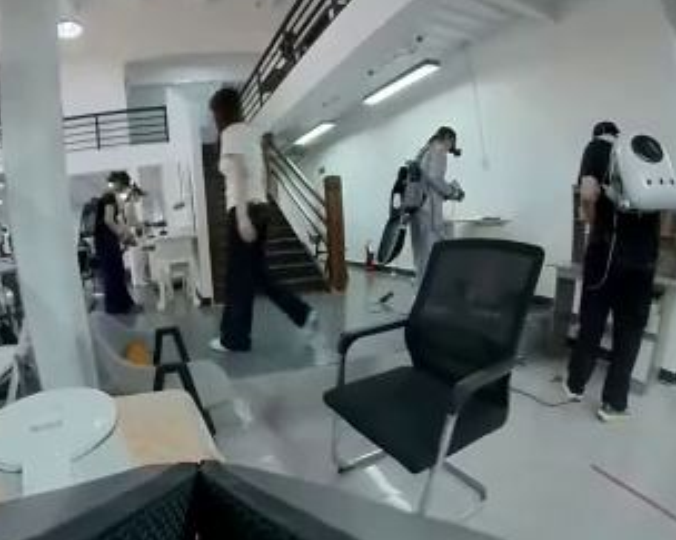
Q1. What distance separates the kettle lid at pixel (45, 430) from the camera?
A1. It's roughly 0.18 m from the lens.

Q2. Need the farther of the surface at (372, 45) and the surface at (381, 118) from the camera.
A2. Probably the surface at (381, 118).

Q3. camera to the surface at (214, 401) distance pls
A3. About 1.14 m.

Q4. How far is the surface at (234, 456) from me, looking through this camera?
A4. Close to 1.34 m.

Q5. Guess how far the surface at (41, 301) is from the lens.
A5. It's roughly 1.01 m from the lens.

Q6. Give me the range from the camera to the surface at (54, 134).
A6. 1.05 m, roughly.

